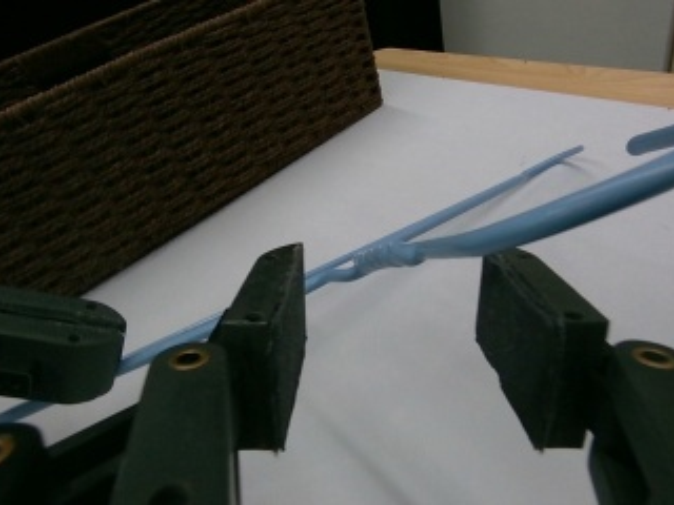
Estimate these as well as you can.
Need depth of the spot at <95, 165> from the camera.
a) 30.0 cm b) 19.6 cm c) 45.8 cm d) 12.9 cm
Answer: a
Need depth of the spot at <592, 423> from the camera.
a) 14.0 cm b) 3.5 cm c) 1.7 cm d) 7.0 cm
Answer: d
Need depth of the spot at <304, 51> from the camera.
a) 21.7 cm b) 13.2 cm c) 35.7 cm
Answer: c
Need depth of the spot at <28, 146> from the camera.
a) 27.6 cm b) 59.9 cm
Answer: a
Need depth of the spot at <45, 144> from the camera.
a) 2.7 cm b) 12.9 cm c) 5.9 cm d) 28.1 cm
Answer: d
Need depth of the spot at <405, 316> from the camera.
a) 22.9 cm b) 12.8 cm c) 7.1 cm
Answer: a
